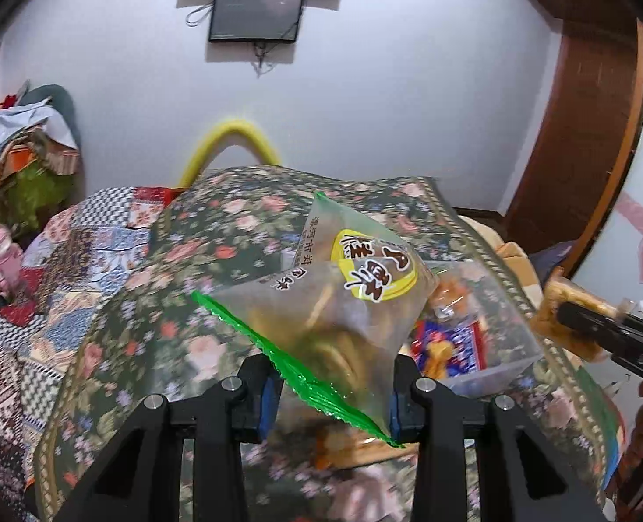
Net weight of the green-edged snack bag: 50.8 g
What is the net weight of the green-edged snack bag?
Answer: The green-edged snack bag has a net weight of 50.8 g.
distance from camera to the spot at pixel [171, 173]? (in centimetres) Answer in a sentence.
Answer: The camera sees the spot at pixel [171, 173] at a depth of 119.1 cm.
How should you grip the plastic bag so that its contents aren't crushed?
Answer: Gently, with light pressure
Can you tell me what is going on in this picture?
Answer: Your black gripper is holding a partly clear, green-edged snack bag with Japanese writing above a floral cloth, with a clear plastic container of packaged items behind it and another black gripper reaching in at the right with a golden packet.
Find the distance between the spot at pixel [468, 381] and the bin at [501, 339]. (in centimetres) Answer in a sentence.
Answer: The spot at pixel [468, 381] and the bin at [501, 339] sit about 12.7 cm from each other.
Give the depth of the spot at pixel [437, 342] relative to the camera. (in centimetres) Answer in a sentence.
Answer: From the look of it, the spot at pixel [437, 342] is 22.3 cm from the camera.
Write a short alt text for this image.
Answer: A black robot gripper holds a snack bag over a floral-covered surface.
